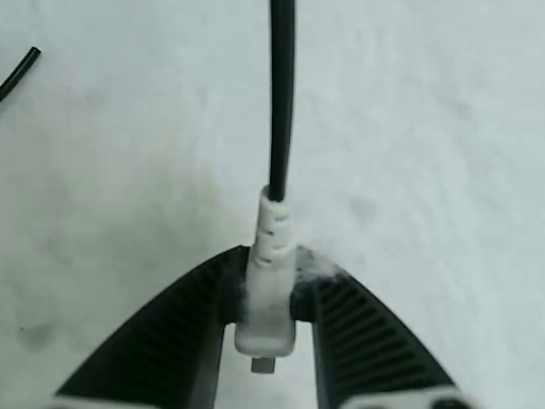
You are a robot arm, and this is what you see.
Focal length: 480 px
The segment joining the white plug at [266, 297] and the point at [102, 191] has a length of 89 mm.
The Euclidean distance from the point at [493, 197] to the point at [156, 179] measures 121 mm.
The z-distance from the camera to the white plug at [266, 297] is 123 mm.
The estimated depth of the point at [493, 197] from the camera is 166 mm.
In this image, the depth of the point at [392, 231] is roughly 168 mm.
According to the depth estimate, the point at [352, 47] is 176 mm from the camera.
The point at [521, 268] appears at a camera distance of 162 mm.
